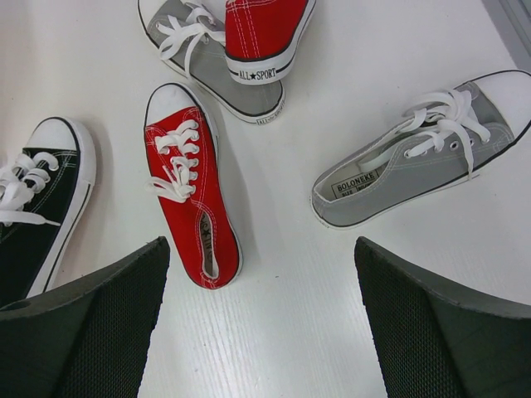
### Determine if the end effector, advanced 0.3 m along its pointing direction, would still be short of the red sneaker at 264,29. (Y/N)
N

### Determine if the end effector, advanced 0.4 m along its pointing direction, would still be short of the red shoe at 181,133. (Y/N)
N

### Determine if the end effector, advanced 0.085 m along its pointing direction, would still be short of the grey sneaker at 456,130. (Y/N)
Y

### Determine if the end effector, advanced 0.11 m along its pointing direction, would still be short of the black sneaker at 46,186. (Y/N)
Y

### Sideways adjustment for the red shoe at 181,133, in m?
Just about 0.088 m left.

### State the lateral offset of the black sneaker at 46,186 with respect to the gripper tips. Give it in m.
Something like 0.241 m left.

